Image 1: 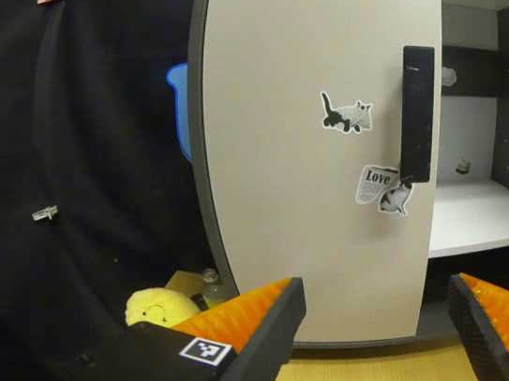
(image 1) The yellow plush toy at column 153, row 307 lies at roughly 65.3 centimetres from the camera.
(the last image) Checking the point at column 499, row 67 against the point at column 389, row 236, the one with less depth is the point at column 389, row 236.
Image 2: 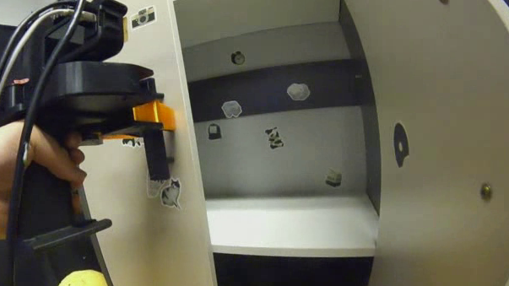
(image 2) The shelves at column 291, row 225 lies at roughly 43.2 centimetres from the camera.
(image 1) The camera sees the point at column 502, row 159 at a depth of 47.2 centimetres.
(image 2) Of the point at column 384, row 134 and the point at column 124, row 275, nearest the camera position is the point at column 384, row 134.
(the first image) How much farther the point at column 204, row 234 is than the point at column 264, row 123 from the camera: 55.7 centimetres.
